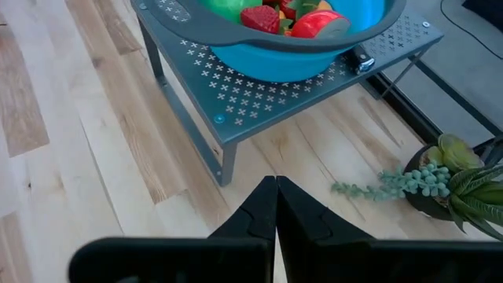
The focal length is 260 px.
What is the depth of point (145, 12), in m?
0.28
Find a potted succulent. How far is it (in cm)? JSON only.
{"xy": [446, 183], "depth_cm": 29.2}
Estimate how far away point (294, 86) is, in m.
0.26
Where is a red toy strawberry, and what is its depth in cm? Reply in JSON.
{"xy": [259, 16], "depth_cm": 22.2}
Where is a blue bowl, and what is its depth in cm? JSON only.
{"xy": [273, 66], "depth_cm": 20.9}
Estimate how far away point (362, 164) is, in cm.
37.9
